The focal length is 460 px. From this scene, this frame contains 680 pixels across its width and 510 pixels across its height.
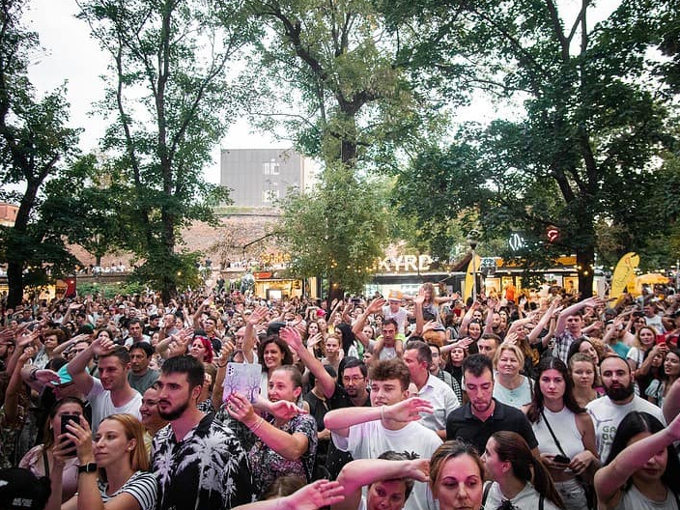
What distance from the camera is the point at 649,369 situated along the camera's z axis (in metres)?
5.54

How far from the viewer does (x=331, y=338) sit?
6.61 metres

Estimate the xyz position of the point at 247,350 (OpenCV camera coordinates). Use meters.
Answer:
(-1.10, 1.13, 5.40)

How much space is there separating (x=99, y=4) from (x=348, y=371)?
2569 cm

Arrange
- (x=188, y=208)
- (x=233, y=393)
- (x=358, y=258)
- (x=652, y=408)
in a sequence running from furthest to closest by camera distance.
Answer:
1. (x=188, y=208)
2. (x=358, y=258)
3. (x=652, y=408)
4. (x=233, y=393)

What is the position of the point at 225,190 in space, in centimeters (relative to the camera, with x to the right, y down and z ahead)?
(-658, -369, 2616)

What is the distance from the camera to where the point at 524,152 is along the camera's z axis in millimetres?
14975

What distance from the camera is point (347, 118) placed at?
70.7 feet

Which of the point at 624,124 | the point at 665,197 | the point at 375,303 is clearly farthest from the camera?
the point at 624,124

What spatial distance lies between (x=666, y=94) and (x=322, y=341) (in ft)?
42.2

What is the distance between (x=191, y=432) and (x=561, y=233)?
15.1 meters

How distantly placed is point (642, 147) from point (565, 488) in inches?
593

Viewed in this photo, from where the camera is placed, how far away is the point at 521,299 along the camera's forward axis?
24580mm

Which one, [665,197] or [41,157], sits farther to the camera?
[41,157]

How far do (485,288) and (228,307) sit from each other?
17750mm

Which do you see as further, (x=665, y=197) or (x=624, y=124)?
(x=624, y=124)

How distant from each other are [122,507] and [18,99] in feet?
77.6

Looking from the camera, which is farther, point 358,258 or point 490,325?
point 358,258

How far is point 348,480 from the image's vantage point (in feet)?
7.62

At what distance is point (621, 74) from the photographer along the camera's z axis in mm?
14229

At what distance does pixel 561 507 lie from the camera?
109 inches

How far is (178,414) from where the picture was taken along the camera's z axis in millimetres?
3044

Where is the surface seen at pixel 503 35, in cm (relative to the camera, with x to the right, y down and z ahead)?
(576, -773, 1606)
